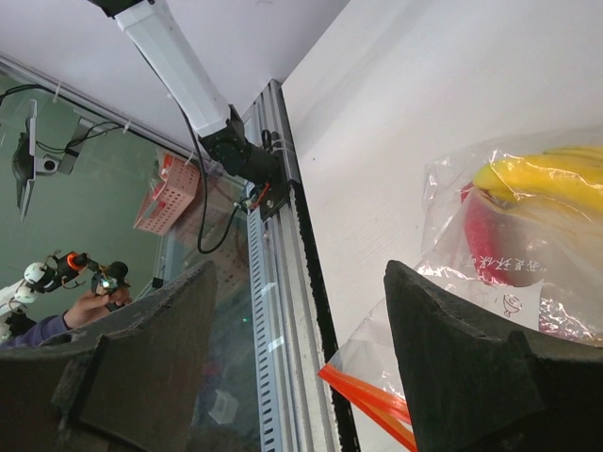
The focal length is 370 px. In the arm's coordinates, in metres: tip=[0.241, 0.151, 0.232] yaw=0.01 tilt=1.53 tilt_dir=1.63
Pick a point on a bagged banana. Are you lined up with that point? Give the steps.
Bagged banana: pixel (513, 230)
Where the gripper would land if it went straight down: (530, 359)
Gap right in the image ≈ 0.046 m (measured in the arm's xy plane; from this camera angle, the point appears left of the landing spot)
Gap up in the image ≈ 0.052 m
Image right, in the arm's axes = (cos(yaw), sin(yaw)) = (cos(0.01), sin(0.01)) = (1.000, 0.010)
Image up, in the arm's axes = (-sin(yaw), cos(yaw)) = (-0.010, 1.000)
Move = gap right × image right + gap up × image up = 0.046 × (1.000, 0.010) + 0.052 × (-0.010, 1.000) = (0.045, 0.052) m
Goal = tip + move = (0.241, 0.151) + (0.045, 0.052) = (0.286, 0.203) m
Distance to move = √(0.045² + 0.052²) = 0.069 m
Lined up (within 0.02 m)? 0.069 ≥ 0.02, so no
